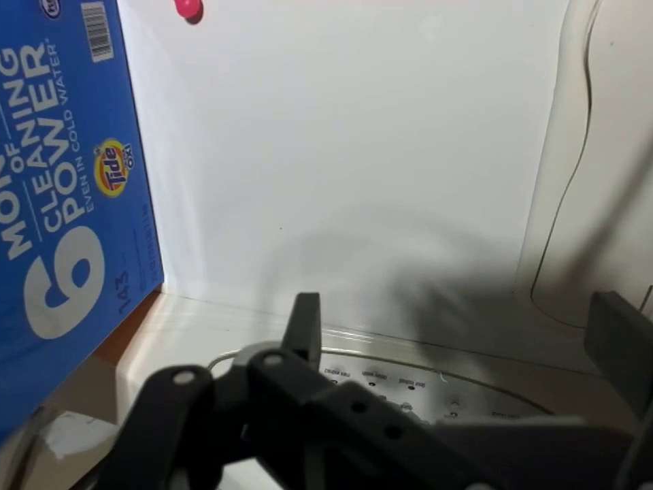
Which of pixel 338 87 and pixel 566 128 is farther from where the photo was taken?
pixel 338 87

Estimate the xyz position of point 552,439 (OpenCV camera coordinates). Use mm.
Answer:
(42, 36, 89)

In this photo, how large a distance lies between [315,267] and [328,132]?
0.440 ft

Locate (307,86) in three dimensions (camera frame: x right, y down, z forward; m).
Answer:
(-0.014, -0.126, 0.397)

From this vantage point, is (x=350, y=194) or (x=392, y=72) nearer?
(x=392, y=72)

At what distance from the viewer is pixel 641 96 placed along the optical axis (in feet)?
1.084

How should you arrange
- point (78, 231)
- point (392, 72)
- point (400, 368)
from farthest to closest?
point (400, 368)
point (78, 231)
point (392, 72)

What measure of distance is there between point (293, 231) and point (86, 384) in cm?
26.8

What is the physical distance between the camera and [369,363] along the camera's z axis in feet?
1.590

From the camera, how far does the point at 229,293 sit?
52.2cm

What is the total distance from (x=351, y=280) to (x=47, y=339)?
250mm

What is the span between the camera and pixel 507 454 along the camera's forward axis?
0.280ft

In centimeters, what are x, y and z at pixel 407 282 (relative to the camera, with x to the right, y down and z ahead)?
(7.6, 3.5, 46.3)

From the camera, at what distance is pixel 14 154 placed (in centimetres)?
33.8

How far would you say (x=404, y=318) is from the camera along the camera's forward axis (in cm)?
48.4

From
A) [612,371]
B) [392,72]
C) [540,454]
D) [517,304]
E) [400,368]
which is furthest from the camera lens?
[400,368]

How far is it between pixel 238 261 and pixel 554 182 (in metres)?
0.298

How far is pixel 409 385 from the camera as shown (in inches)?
18.43

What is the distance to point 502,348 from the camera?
0.474 m

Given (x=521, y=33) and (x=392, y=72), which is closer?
(x=521, y=33)

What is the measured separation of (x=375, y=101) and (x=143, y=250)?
0.855 ft

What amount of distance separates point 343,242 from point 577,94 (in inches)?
8.84

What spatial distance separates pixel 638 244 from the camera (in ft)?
1.251
